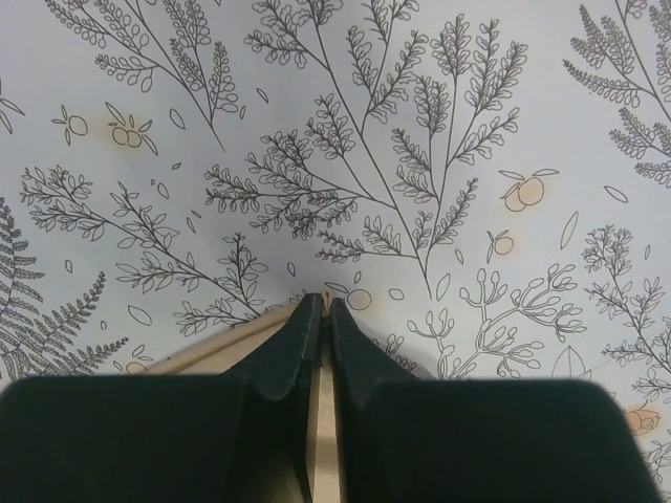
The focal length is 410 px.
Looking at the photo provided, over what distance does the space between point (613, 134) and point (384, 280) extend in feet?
0.286

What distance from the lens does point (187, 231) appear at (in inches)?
5.48

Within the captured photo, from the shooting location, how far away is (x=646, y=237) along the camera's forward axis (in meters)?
0.144

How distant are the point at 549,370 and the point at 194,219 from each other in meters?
0.153

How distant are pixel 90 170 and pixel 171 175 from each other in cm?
2.6

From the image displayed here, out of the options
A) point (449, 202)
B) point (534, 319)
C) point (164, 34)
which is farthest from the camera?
point (534, 319)

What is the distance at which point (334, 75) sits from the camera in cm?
12.0

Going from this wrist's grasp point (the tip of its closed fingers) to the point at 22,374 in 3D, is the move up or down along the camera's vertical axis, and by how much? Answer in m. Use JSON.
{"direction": "down", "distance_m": 0.030}

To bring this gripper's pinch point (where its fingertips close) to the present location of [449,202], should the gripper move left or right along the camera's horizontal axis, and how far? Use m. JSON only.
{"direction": "right", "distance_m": 0.042}

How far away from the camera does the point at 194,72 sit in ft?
0.389

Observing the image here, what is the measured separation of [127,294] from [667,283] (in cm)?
20.1

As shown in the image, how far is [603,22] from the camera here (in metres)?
0.116

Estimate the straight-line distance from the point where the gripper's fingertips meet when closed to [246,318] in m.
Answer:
0.030

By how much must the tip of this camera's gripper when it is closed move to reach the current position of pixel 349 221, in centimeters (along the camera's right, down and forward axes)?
(0.9, -2.9, -1.0)

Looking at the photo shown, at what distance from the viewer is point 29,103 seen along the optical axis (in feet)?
0.397

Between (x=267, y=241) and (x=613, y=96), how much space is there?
0.386ft

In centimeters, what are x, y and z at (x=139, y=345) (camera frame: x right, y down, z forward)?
(-7.3, 3.5, 15.8)

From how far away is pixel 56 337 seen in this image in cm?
15.6

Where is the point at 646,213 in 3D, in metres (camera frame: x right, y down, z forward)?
(0.110, -0.015, 0.141)

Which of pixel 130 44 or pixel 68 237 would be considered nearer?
pixel 130 44

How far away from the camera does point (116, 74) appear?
0.388ft

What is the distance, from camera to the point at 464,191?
136mm

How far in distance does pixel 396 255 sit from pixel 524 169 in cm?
5.0

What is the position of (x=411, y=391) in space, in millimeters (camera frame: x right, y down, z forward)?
(8, 12, 37)

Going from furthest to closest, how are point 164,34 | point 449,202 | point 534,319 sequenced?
point 534,319, point 449,202, point 164,34

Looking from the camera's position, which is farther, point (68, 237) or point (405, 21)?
point (68, 237)

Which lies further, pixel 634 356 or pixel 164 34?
pixel 634 356
